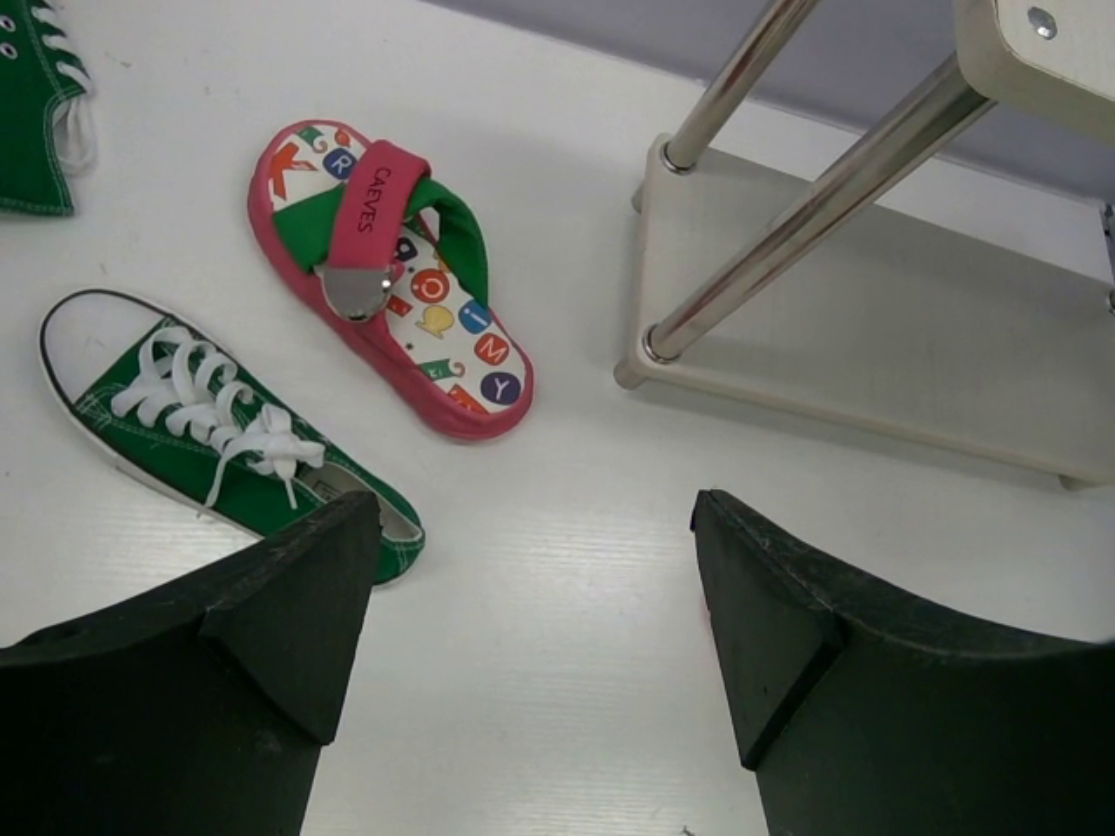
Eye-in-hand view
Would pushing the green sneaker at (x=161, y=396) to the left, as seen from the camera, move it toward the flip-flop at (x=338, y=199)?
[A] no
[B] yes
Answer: [A] no
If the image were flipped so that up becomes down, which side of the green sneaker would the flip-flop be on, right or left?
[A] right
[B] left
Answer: [A] right
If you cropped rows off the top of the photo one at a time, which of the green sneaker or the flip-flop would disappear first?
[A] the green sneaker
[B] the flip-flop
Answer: [B] the flip-flop
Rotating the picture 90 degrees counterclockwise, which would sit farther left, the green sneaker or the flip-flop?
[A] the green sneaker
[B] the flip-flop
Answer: [B] the flip-flop
